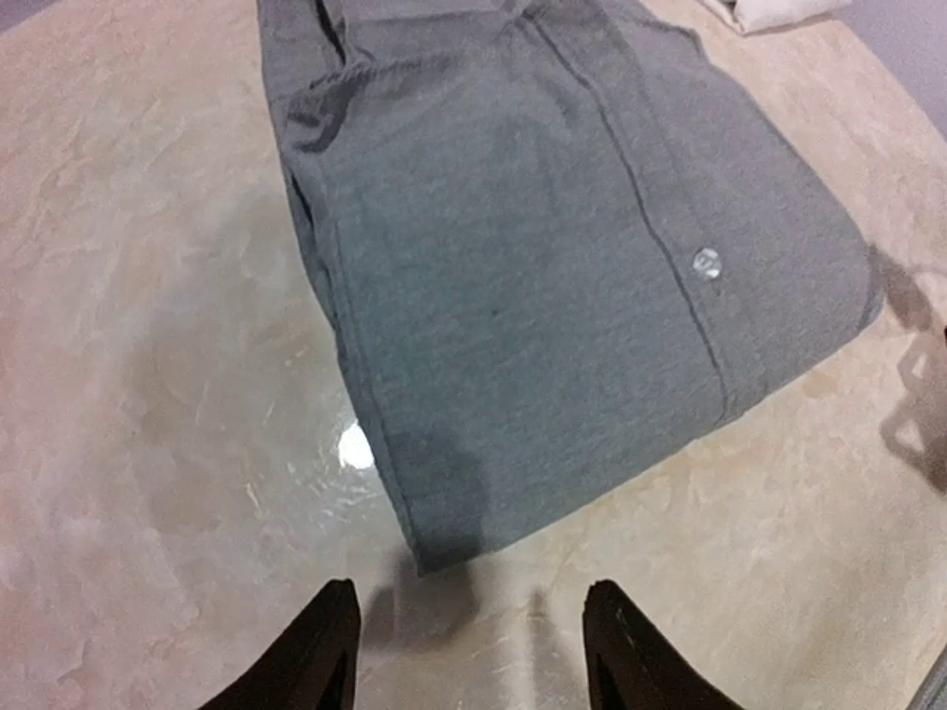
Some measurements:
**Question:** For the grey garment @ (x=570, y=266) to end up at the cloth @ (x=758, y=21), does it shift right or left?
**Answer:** right

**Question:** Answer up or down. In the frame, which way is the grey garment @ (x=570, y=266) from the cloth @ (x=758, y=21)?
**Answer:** down

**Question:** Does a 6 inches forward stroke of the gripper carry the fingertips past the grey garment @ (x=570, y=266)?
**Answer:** yes

